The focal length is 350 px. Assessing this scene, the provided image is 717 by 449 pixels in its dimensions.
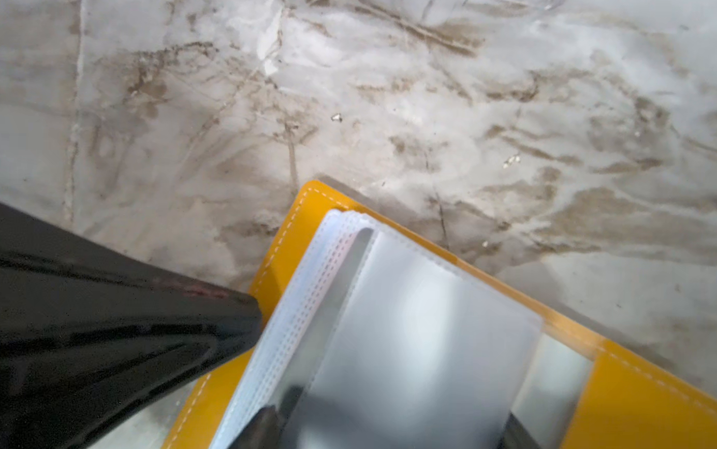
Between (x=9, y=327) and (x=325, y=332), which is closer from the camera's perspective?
(x=9, y=327)

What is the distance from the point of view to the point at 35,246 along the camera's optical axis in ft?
0.269

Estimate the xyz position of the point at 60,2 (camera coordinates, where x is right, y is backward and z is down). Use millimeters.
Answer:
(-141, -177, -99)

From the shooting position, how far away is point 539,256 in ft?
0.341

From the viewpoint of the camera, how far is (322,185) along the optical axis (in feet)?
0.408

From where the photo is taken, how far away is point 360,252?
0.103 m

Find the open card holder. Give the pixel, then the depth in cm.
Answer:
(673, 429), 8.2 cm

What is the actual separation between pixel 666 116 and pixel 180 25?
7.41 inches

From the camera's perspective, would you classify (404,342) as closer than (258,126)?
Yes

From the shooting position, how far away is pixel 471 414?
83 mm

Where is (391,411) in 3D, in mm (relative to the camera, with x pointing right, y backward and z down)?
(9, -87, 44)

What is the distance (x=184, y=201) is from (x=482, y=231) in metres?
0.110

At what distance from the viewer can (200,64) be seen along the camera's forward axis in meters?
0.150

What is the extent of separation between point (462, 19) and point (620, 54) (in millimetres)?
55

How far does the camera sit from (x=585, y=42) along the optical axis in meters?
0.115

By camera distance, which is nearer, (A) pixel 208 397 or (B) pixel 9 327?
(B) pixel 9 327

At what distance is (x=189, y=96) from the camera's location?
148mm

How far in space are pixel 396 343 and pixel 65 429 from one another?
83 millimetres
